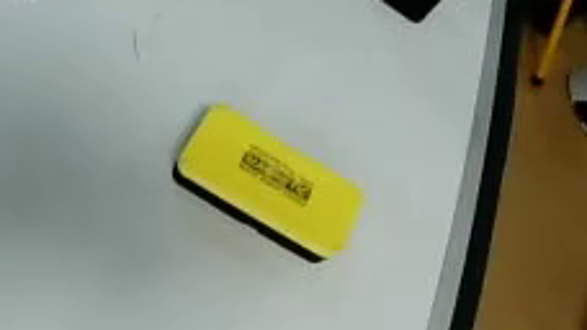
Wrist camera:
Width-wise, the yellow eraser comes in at 0.054 meters.
